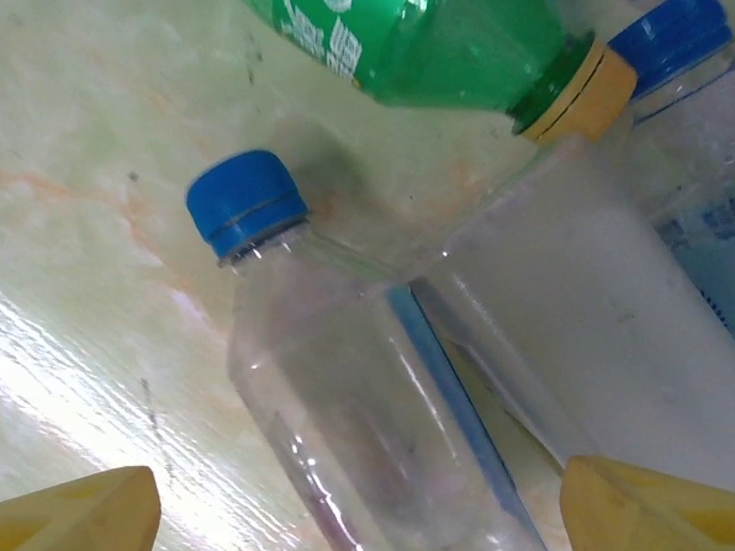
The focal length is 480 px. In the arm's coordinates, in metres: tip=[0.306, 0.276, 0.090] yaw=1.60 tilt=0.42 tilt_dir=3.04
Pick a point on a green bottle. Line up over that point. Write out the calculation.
Green bottle: pixel (445, 44)
Going straight down, the gripper lands at: (352, 447)
Error right in the image ≈ 0.025 m
Error up in the image ≈ 0.096 m
Image right, in the arm's axes = (cos(yaw), sin(yaw)) = (cos(1.60), sin(1.60)) = (-0.029, 1.000)
Image up, in the arm's axes = (-sin(yaw), cos(yaw)) = (-1.000, -0.029)
Move = error right * image right + error up * image up = 0.025 * (-0.029, 1.000) + 0.096 * (-1.000, -0.029) = (-0.097, 0.022) m
Target = tip + move = (0.306, 0.276) + (-0.097, 0.022) = (0.209, 0.298) m
Length of the move = sqrt((-0.097)^2 + 0.022^2) = 0.099 m
Already lined up (within 0.02 m)? 0.099 >= 0.02, so no
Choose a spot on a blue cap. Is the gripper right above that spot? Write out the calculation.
Blue cap: pixel (244, 202)
Going straight down, the gripper lands at: (352, 447)
Error right in the image ≈ -0.026 m
Error up in the image ≈ 0.061 m
Image right, in the arm's axes = (cos(yaw), sin(yaw)) = (cos(1.60), sin(1.60)) = (-0.029, 1.000)
Image up, in the arm's axes = (-sin(yaw), cos(yaw)) = (-1.000, -0.029)
Move = error right * image right + error up * image up = -0.026 * (-0.029, 1.000) + 0.061 * (-1.000, -0.029) = (-0.060, -0.028) m
Target = tip + move = (0.306, 0.276) + (-0.060, -0.028) = (0.246, 0.248) m
Length of the move = sqrt((-0.060)^2 + (-0.028)^2) = 0.066 m
Lined up (within 0.02 m)? 0.066 >= 0.02, so no
